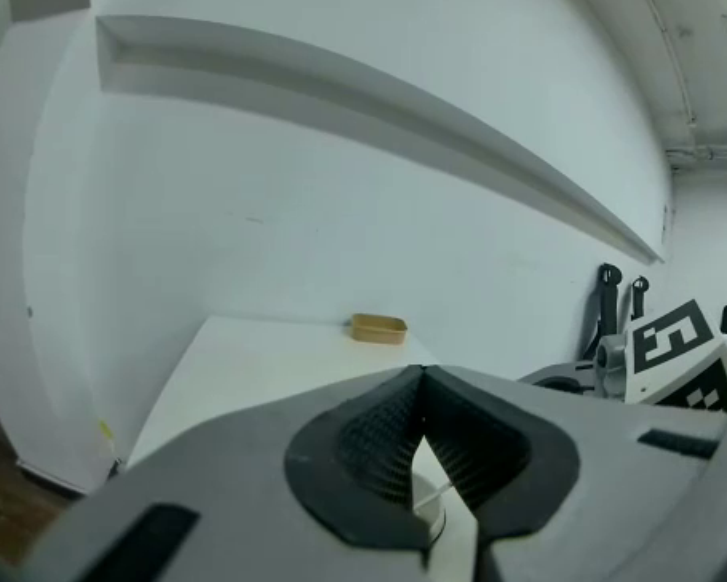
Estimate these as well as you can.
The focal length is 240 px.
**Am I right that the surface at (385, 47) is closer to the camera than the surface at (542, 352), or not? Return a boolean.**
True

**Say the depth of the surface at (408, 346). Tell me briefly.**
The depth of the surface at (408, 346) is 73.3 centimetres.

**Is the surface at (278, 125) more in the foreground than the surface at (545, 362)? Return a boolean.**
True

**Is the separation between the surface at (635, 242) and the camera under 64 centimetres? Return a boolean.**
False

